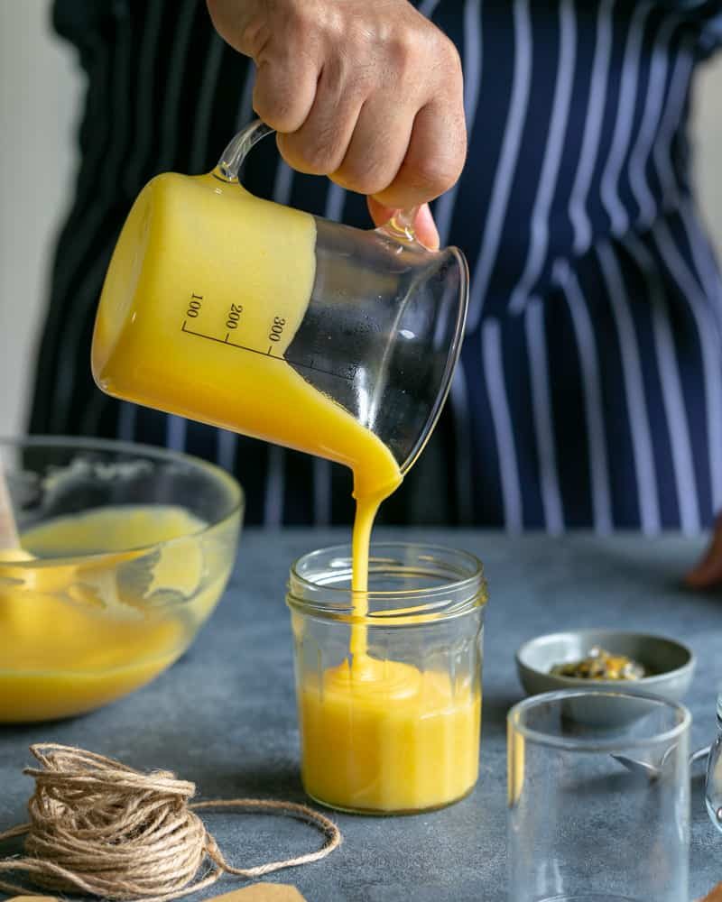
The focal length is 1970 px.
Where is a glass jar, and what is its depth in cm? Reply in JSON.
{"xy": [397, 678], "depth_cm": 77.7}
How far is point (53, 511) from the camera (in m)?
1.026
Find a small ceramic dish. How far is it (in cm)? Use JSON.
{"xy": [617, 642], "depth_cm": 89.5}
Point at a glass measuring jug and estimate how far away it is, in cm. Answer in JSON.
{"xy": [282, 321], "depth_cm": 74.2}
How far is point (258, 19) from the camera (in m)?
0.772
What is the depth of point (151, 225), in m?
0.730
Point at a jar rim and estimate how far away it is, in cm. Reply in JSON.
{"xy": [389, 556], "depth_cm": 83.6}
